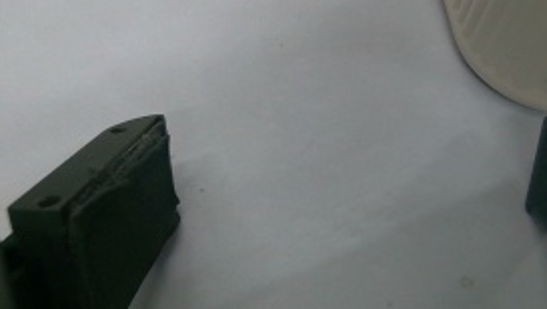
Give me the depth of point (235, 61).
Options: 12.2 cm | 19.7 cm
12.2 cm
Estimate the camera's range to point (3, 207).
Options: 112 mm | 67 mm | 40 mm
112 mm
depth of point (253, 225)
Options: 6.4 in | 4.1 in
4.1 in
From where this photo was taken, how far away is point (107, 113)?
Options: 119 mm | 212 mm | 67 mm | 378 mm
119 mm
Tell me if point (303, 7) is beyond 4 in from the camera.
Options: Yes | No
Yes
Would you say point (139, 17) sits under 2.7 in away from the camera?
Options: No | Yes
No
